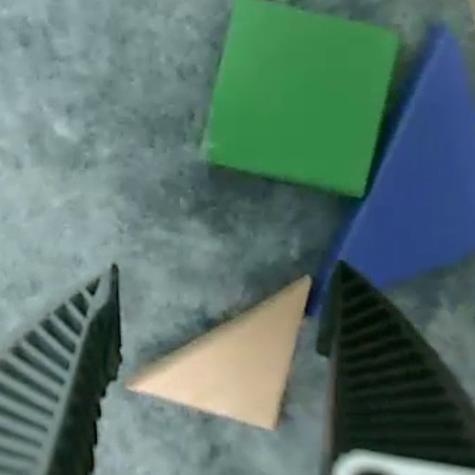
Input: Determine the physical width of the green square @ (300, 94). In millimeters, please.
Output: Probably around 36 millimeters.
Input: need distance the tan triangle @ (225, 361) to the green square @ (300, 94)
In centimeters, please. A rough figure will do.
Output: approx 6 centimeters
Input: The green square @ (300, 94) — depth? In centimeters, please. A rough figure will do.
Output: About 13 centimeters.
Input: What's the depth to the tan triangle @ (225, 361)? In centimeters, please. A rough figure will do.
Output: Its depth is about 14 centimeters.
